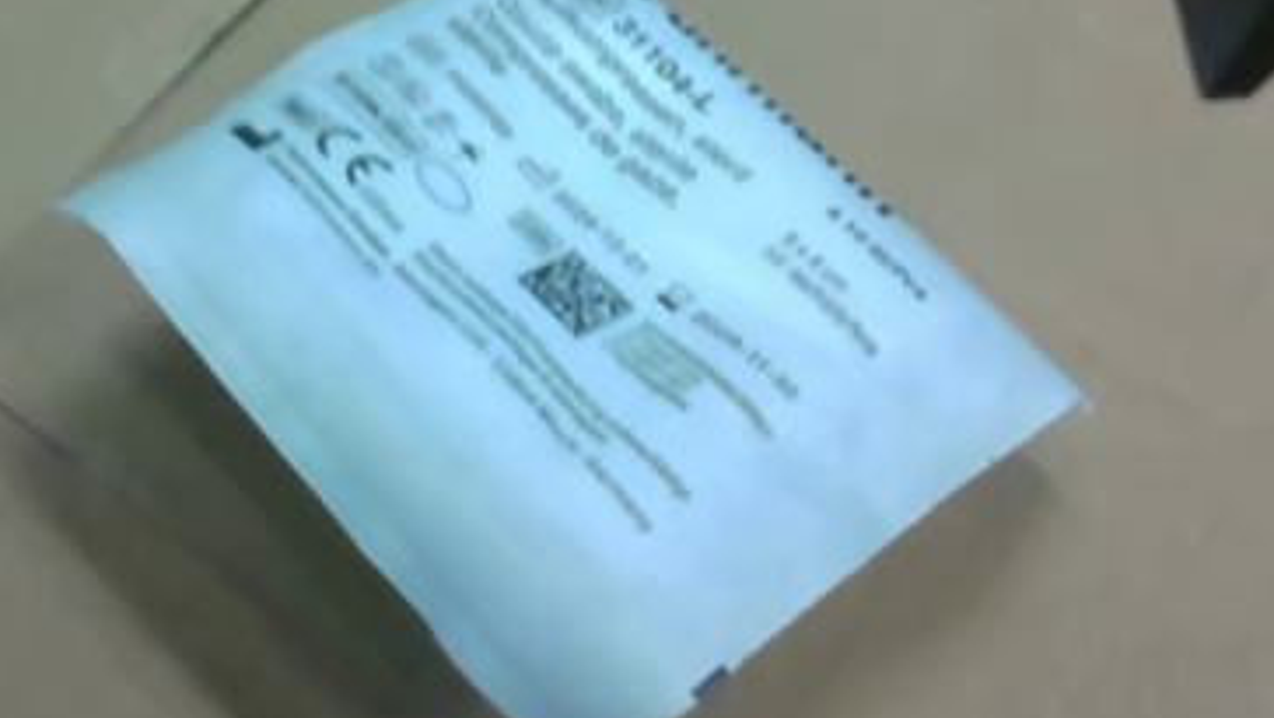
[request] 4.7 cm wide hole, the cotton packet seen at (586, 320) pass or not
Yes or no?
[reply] no
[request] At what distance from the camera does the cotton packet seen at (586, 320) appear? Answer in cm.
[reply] Judging by eye, the cotton packet seen at (586, 320) is 19.2 cm from the camera.
